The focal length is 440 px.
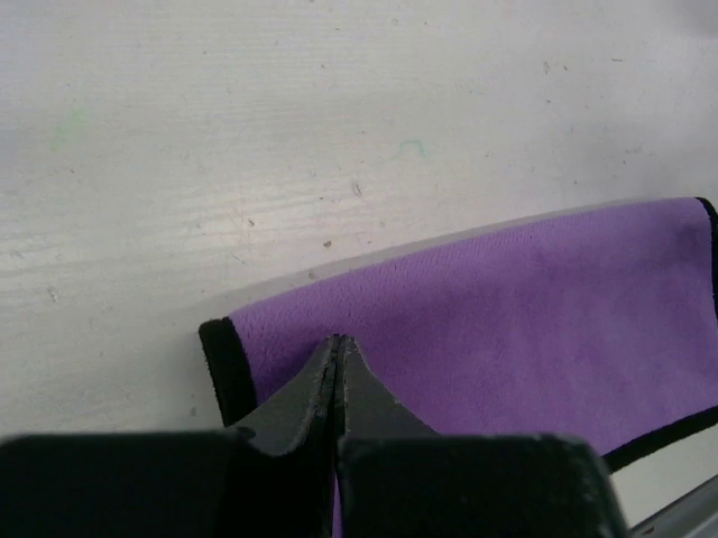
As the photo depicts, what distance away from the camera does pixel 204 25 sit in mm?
176

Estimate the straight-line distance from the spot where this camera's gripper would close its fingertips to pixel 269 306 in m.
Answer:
0.032

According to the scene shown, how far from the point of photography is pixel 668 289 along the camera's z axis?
0.252 meters

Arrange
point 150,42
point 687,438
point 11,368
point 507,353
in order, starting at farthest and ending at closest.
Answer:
point 687,438, point 507,353, point 150,42, point 11,368

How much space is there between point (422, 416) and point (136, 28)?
0.636ft

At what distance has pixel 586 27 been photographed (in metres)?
0.264

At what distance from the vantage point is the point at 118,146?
16.0 centimetres

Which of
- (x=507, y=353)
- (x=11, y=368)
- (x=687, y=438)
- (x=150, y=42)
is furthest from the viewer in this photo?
(x=687, y=438)

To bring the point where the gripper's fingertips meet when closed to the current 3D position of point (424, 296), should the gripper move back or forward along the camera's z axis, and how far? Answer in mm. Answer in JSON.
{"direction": "forward", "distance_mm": 40}

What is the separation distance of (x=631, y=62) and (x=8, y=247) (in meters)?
0.343

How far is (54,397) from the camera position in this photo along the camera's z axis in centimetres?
14.6

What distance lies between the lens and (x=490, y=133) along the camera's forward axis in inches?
8.97

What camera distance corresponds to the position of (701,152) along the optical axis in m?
0.298

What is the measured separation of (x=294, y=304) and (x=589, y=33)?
24.9cm

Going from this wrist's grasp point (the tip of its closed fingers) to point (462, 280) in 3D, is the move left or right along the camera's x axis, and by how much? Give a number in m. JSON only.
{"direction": "right", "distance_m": 0.052}

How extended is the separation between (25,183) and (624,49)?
12.94 inches

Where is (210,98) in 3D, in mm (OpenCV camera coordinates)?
(-63, -70, 174)

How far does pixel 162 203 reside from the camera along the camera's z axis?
16.4cm

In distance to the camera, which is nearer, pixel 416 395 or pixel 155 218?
pixel 155 218

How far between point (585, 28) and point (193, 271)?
0.267 meters

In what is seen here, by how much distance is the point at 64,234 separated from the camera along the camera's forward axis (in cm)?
15.1

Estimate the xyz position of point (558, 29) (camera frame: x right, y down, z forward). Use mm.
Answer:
(113, -143, 254)

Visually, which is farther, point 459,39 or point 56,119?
point 459,39

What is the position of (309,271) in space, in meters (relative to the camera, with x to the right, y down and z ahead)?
(-0.024, 0.000, 0.184)

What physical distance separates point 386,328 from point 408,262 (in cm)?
3.0

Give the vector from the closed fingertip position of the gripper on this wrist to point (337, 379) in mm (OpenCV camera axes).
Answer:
(1, 2, -42)

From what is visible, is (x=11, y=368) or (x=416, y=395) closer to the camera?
(x=11, y=368)
